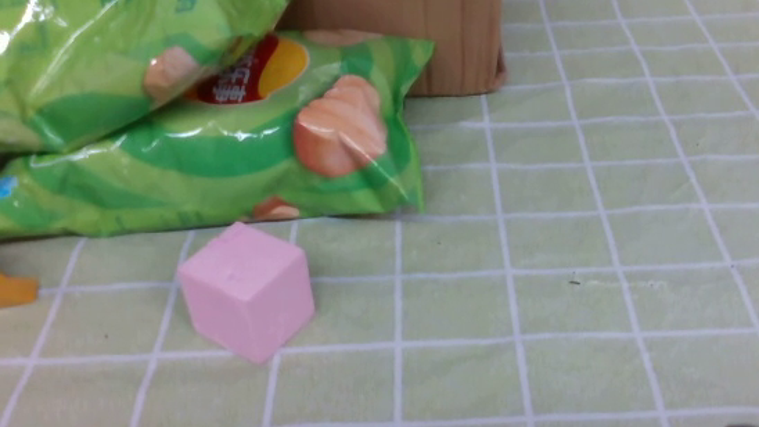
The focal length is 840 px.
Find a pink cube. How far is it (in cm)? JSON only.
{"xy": [247, 290], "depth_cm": 30.8}
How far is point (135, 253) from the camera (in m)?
0.38
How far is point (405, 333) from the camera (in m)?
0.34
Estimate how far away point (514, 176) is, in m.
0.42
